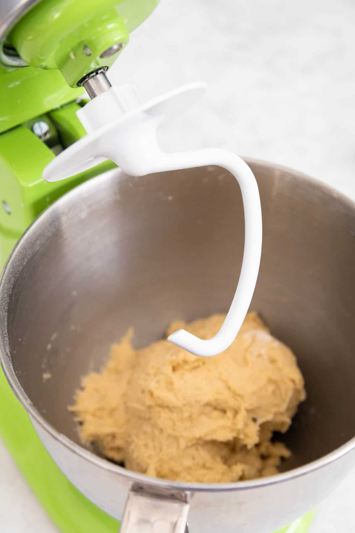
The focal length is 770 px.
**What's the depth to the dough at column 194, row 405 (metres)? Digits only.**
0.526

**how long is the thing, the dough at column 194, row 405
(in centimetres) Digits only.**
16.0

